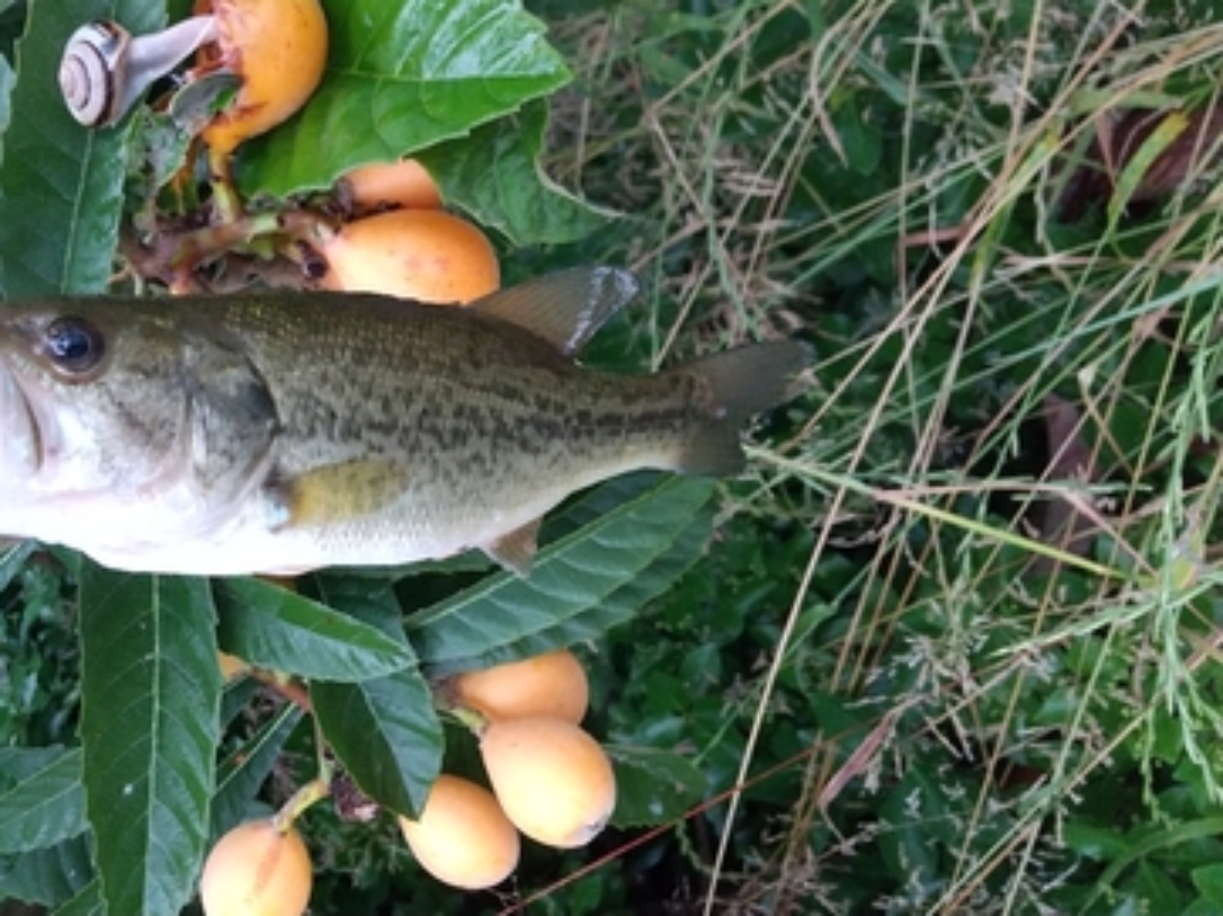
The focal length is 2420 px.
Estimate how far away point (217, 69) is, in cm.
55.2
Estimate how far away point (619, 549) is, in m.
0.646
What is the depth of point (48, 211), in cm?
57.3
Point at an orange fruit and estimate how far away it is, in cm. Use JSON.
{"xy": [413, 258], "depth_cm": 57.5}
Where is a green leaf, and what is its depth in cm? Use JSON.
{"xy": [562, 576], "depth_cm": 64.6}
